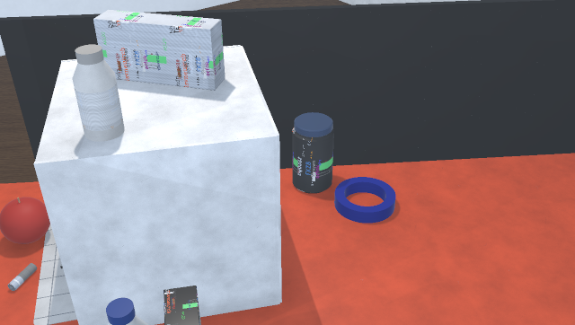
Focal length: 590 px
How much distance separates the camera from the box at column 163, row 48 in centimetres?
81.9 centimeters.
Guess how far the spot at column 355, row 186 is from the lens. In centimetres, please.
111.0 centimeters.
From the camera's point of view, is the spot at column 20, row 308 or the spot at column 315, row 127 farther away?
The spot at column 315, row 127.
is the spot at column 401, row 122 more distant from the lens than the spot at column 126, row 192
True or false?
True.
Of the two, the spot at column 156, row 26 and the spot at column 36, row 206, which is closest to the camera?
The spot at column 156, row 26.
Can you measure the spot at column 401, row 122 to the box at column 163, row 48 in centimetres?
88.9 centimeters.
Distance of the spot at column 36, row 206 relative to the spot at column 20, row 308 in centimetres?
17.7 centimeters.
